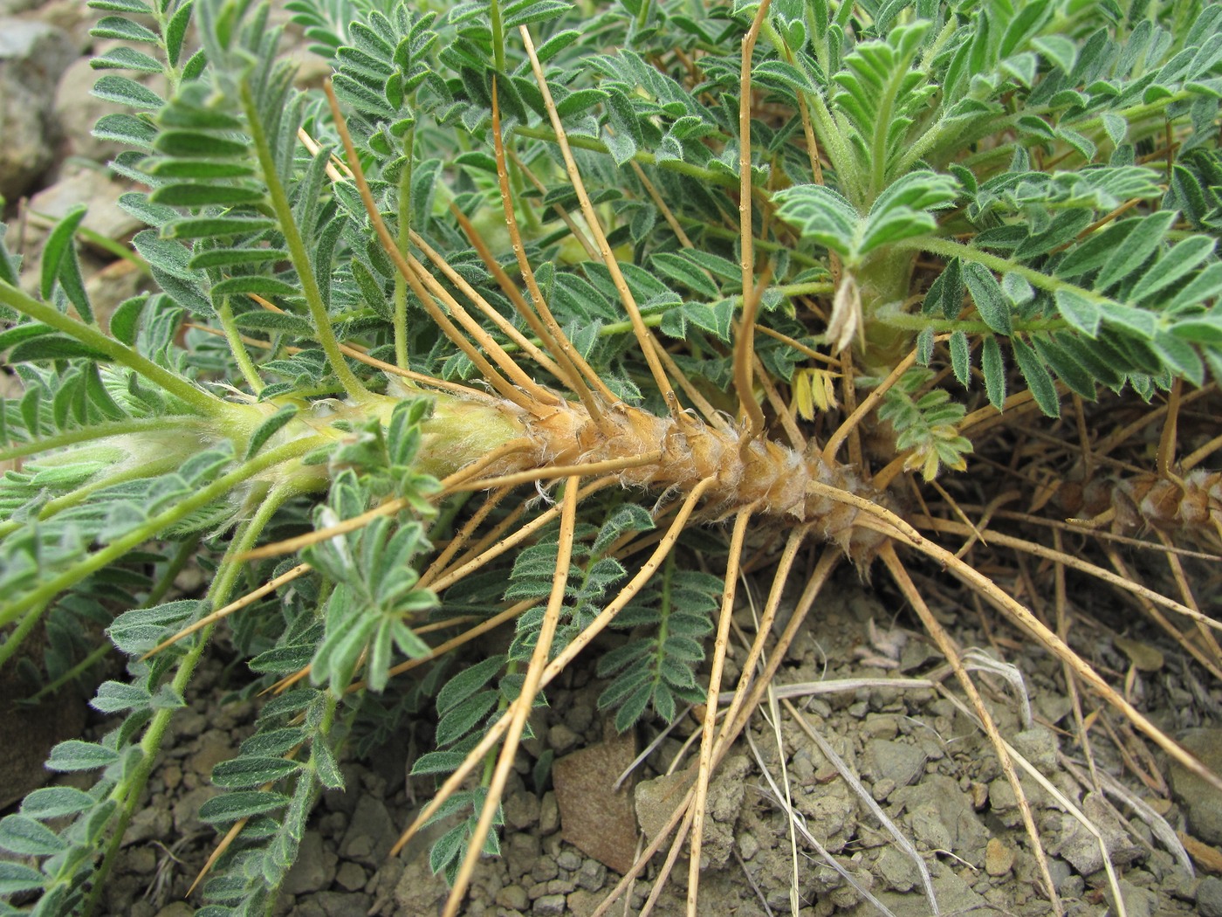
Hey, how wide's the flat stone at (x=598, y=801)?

About 10mm.

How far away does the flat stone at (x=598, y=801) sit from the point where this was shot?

152mm from the camera.

